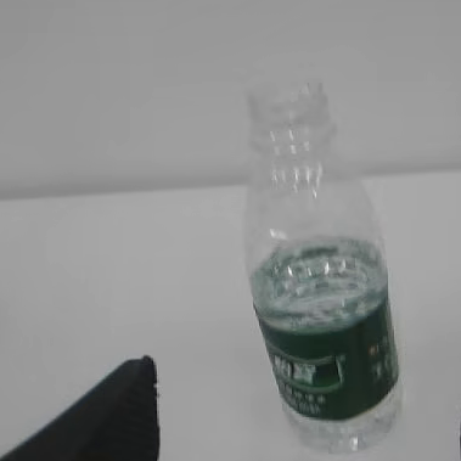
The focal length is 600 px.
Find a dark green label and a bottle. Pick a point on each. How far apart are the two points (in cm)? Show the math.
Dark green label: pixel (331, 375), depth ≈ 25.0 cm
Bottle: pixel (313, 241), depth ≈ 23.3 cm
Offset in the image plane ≈ 5.6 cm
Depth offset = 25.0 - 23.3 = 1.7 cm
Distance = √(offset in the image plane² + depth offset²) = √(5.6² + 1.7²) = 5.9 cm
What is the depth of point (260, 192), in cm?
23.3
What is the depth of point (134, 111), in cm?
53.9
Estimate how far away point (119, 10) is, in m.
0.48
